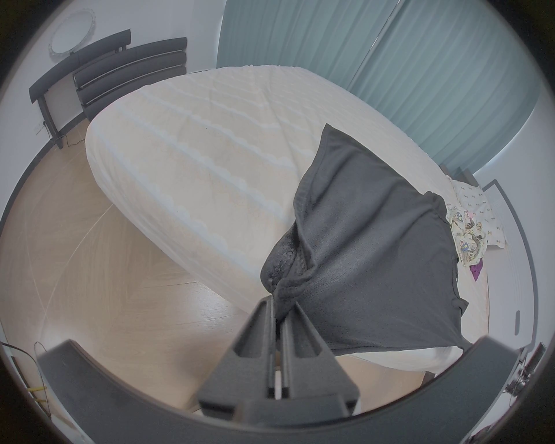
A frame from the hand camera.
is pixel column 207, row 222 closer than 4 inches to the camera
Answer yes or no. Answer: no
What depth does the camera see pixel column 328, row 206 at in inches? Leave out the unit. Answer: 7.9
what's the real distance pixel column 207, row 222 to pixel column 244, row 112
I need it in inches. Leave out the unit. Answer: 10.5
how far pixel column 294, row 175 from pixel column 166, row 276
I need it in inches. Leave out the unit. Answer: 22.1
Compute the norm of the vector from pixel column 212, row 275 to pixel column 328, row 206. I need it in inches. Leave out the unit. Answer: 7.1
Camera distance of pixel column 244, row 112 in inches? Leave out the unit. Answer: 11.0
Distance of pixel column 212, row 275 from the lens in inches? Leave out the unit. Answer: 7.1
